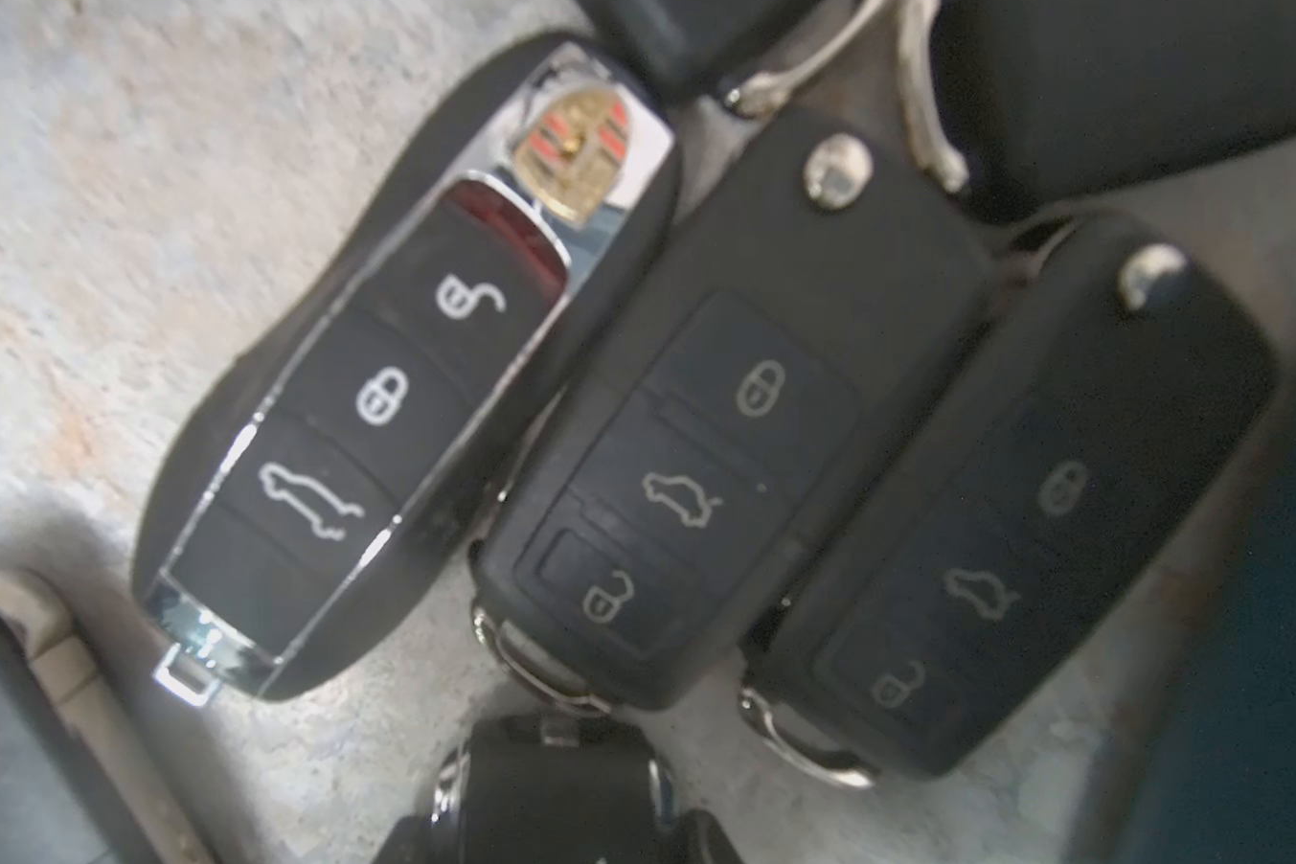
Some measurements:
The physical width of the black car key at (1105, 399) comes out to 3.0cm.
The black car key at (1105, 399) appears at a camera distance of 7.0cm.
